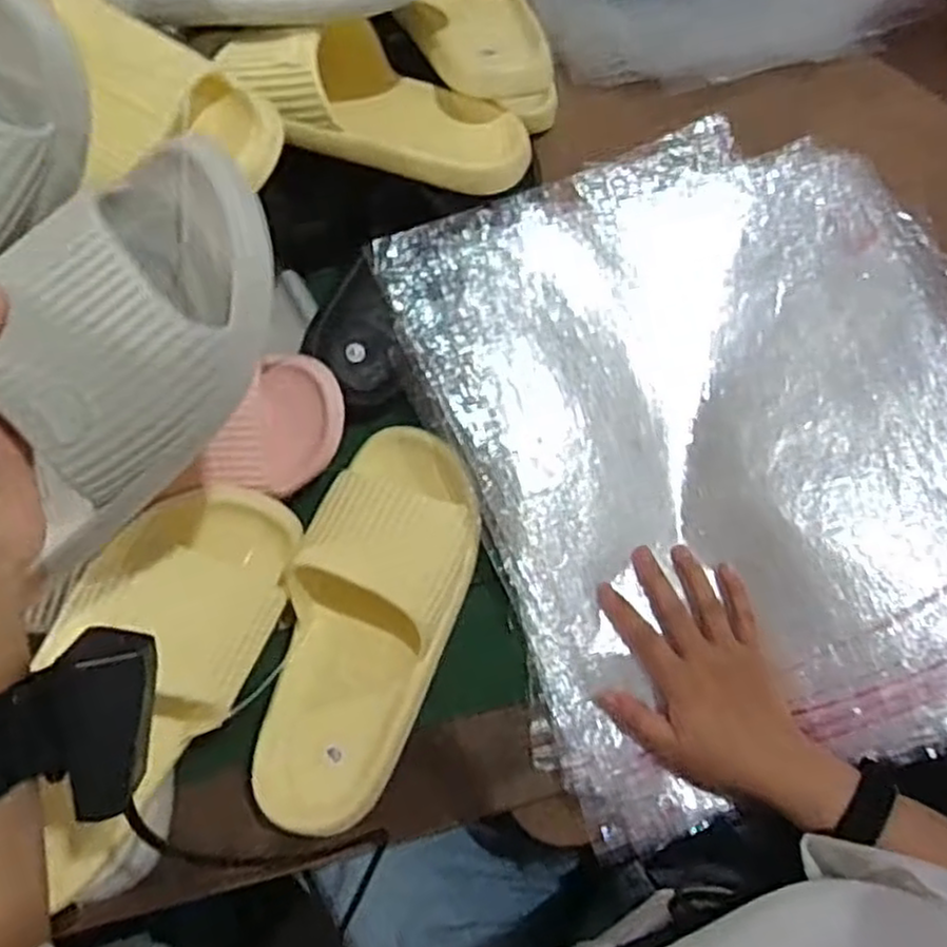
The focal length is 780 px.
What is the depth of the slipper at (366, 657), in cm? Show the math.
Opposite edges: (435, 436), (278, 829)
True span across the line of sight ≈ 27.7 cm
Apparent span = √((435 − 278)² + (829 − 436)²) = 423 px
Distance from the camera = focal length × true span / apparent span = 780 × 27.7 / 423 = 51.1 cm
